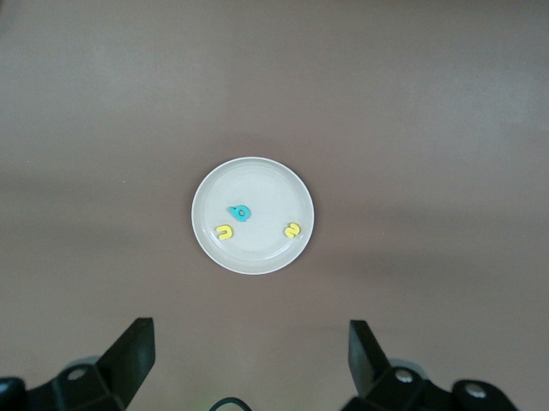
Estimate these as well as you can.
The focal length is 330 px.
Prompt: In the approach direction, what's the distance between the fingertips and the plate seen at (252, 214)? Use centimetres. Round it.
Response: approx. 40 cm

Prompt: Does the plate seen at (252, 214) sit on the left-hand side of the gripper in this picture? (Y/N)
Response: Y

